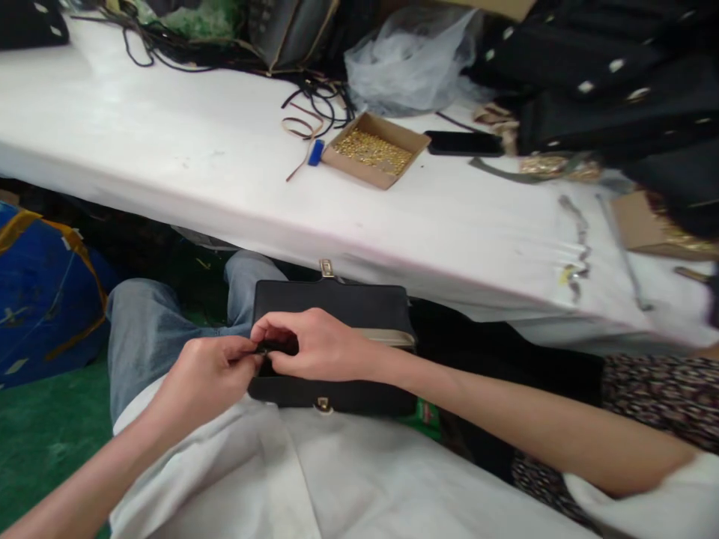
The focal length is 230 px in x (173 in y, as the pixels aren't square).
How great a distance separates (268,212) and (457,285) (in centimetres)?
37.5

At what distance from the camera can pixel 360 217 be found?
1.438 feet

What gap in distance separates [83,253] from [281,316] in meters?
0.66

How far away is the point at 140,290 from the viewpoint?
1.155 feet

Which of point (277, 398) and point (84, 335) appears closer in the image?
point (277, 398)

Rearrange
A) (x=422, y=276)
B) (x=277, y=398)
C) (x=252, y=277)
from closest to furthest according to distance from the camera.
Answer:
(x=277, y=398) → (x=252, y=277) → (x=422, y=276)

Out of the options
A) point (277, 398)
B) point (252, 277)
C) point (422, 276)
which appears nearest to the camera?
point (277, 398)

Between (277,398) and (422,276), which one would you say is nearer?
(277,398)

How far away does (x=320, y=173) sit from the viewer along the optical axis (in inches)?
17.16

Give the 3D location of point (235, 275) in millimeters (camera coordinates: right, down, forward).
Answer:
(-250, 17, 442)

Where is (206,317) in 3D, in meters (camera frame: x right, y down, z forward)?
(-0.638, 0.285, 0.862)

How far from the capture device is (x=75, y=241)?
0.37 m

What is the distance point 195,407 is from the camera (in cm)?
16.6

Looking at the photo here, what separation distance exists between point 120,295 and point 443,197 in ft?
2.26

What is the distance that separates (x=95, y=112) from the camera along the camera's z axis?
0.966ft

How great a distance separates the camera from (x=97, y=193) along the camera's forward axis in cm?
32.0

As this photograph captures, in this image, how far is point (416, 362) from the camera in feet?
0.92

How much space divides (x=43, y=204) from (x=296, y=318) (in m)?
1.30

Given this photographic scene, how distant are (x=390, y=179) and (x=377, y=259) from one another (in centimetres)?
17.9

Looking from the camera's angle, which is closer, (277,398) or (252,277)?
(277,398)

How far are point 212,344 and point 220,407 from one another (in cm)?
7.4

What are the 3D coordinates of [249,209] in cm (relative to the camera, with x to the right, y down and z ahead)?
(-17.7, -13.6, 35.8)

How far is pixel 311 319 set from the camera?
25.8 centimetres
